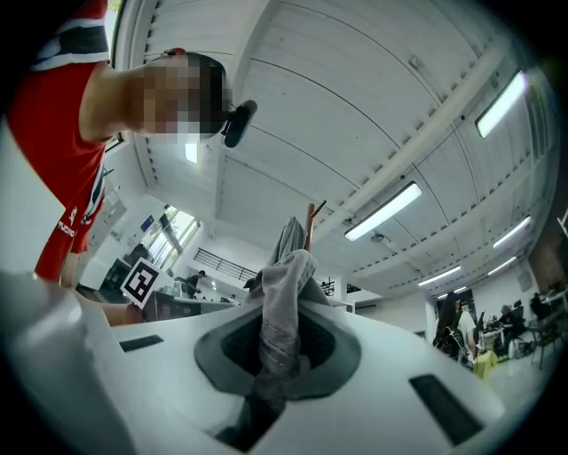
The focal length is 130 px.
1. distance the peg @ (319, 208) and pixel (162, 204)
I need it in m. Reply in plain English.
Just about 4.84m.
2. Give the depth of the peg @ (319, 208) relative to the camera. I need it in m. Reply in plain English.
Its depth is about 0.57m.
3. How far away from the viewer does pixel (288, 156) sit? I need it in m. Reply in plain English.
Close to 1.58m.
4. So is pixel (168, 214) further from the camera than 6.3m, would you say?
no
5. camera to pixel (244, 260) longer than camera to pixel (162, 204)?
yes
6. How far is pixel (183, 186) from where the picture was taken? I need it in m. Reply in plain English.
It's 2.38m away.
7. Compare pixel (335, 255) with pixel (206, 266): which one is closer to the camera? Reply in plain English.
Pixel (335, 255) is closest.
